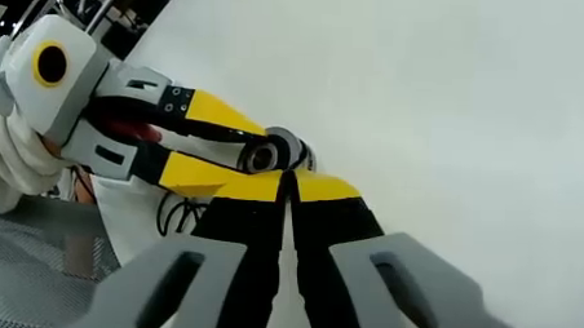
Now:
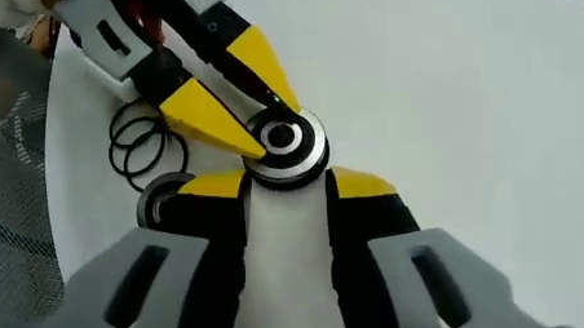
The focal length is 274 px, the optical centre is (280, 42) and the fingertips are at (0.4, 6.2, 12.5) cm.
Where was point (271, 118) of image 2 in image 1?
[251, 148]
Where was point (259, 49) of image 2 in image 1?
[209, 104]
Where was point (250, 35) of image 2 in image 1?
[198, 97]
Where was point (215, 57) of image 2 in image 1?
[187, 128]
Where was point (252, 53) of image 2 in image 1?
[206, 110]
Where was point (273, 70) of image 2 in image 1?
[227, 113]
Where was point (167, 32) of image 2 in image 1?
[157, 130]
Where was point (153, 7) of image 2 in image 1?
[130, 117]
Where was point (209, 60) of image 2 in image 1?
[187, 132]
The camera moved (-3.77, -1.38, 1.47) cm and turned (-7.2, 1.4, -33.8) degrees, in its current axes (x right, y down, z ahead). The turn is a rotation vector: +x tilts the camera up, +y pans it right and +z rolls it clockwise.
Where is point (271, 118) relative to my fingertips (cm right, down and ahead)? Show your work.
Match in image 1: (251, 148)
Lens distortion: small
Corrected for the turn = (251, 148) rotated by (7.2, -1.4, 33.8) degrees = (203, 78)
Parallax in x = 203 − 271 = -68 px
Pixels from centre = 203 − 280 = -77 px
Depth = (focal length × move right − pixels from centre × move ahead) ÷ parallax = (274 × (-3.77) − (-77) × 1.47) ÷ (-68) = (-1032.98 − (-113.19)) ÷ (-68) = -919.79 ÷ (-68) = 13.5 cm
Right of the camera ≈ -0.4 cm
Down from the camera ≈ 3.9 cm
From the fingertips = (right, down, depth) − fingertips = (-0.4, 3.9, 13.5) − (0.4, 6.2, 12.5) = (-0.8, -2.3, 1.0) cm
Is that point where the fingertips would close? no
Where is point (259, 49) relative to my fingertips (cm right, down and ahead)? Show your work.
Match in image 1: (209, 104)
Lens distortion: small
Corrected for the turn = (209, 104) rotated by (7.2, -1.4, 33.8) degrees = (190, 20)
Parallax in x = 190 − 259 = -69 px
Pixels from centre = 190 − 280 = -90 px
Depth = (focal length × move right − pixels from centre × move ahead) ÷ parallax = (274 × (-3.77) − (-90) × 1.47) ÷ (-69) = (-1032.98 − (-132.3)) ÷ (-69) = -900.68 ÷ (-69) = 13.1 cm
Right of the camera = (x − centre x) × depth ÷ focal length = (259 − 280) × 13.1 ÷ 274 = -1.0 cm
Down from the camera = (y − centre y) × depth ÷ focal length = (49 − 42) × 13.1 ÷ 274 = 0.3 cm
From the fingertips = (right, down, depth) − fingertips = (-1.0, 0.3, 13.1) − (0.4, 6.2, 12.5) = (-1.4, -5.9, 0.6) cm
Is that point where the fingertips would close? no
